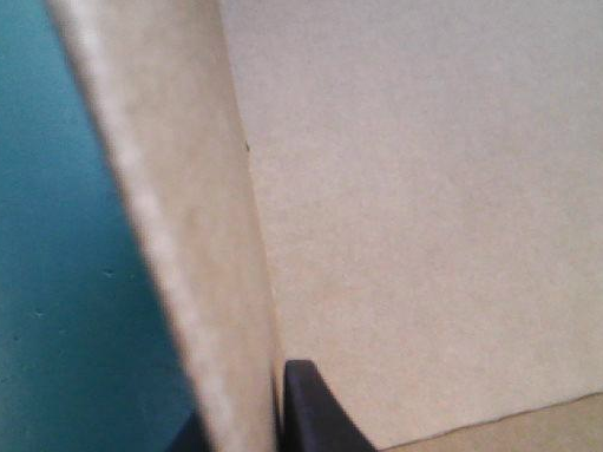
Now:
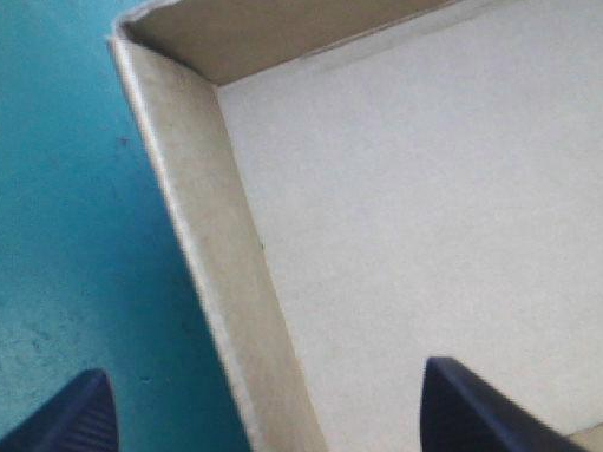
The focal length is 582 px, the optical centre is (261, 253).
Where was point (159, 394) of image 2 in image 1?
[105, 291]
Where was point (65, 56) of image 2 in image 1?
out of view
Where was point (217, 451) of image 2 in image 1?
[152, 359]
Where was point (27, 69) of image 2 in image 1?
out of view
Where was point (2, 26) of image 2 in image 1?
out of view
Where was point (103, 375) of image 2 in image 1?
on the gripper
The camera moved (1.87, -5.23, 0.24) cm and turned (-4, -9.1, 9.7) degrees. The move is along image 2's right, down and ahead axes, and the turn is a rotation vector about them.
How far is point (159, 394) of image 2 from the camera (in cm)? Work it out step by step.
Match in image 1: (105, 291)
Lens distortion: small
With the camera's turn undone = (105, 291) rotated by (4, 9.1, -9.7) degrees = (206, 267)
Disparity in y = 267 - 394 = -127 px
Pixels from centre = 267 - 253 = 14 px
Depth = (focal length * move down - pixels from centre * move ahead) / disparity = (582 * (-5.23) - 14 * 0.24) / (-127) = (-3043.86 - 3.36) / (-127) = -3047.22 / (-127) = 24.0 cm
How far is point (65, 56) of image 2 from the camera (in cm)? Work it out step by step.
Match in image 1: out of view, so can't triangulate
Depth ~ 22.0 cm
